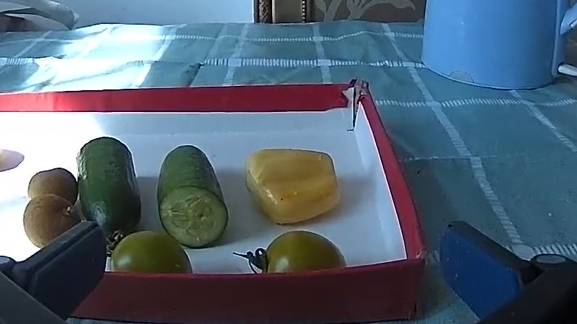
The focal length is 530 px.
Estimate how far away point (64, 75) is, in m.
0.511
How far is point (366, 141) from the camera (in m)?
0.331
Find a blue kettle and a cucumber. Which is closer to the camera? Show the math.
Blue kettle: at (499, 14), depth: about 45.6 cm
Cucumber: at (190, 198), depth: about 24.9 cm
Depths: 24.9 < 45.6
Closer to the camera: cucumber
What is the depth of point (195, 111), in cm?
36.8
